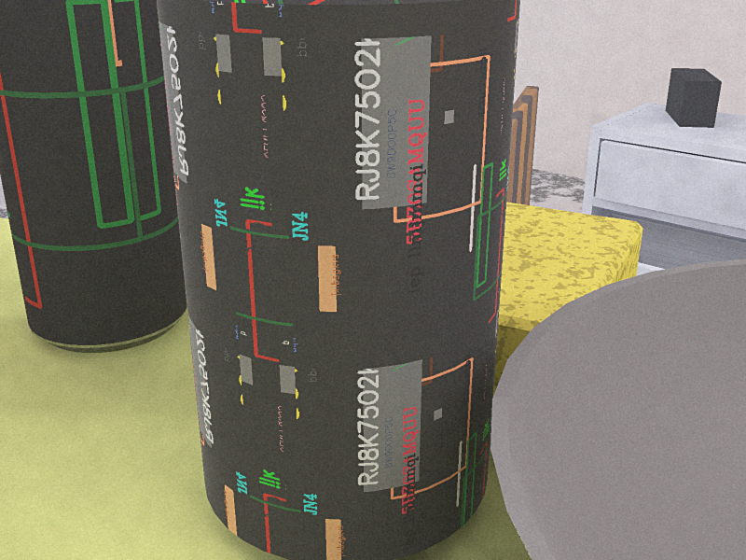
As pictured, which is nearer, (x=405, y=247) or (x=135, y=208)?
(x=405, y=247)

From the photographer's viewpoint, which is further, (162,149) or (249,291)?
(162,149)

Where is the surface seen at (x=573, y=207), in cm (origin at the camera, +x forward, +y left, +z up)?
(269.2, -65.2, 23.4)

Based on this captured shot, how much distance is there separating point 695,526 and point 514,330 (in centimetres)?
6.1

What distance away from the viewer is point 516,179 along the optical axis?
7.326ft

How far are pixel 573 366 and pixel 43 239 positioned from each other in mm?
162

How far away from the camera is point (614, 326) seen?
7.61 inches

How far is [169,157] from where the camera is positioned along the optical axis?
26.4 centimetres

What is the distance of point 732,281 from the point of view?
208 millimetres

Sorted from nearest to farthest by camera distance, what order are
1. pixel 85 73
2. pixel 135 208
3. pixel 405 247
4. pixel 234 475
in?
pixel 405 247
pixel 234 475
pixel 85 73
pixel 135 208

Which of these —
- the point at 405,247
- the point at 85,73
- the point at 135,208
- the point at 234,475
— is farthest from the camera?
the point at 135,208

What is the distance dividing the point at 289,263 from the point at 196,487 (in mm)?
86

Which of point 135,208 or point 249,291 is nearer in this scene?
point 249,291

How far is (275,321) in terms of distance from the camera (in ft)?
0.500

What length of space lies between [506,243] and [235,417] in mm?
120

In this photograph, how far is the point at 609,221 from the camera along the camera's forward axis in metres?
0.275

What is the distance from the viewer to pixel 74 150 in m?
0.239

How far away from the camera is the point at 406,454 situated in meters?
0.165

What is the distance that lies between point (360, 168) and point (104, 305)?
0.148 m

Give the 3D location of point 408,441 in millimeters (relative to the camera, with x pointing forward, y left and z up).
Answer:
(164, -7, -32)

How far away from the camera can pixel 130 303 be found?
26.2 centimetres

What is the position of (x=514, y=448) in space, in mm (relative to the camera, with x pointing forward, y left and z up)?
(141, -24, -29)

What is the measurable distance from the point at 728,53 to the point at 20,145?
267.9 cm
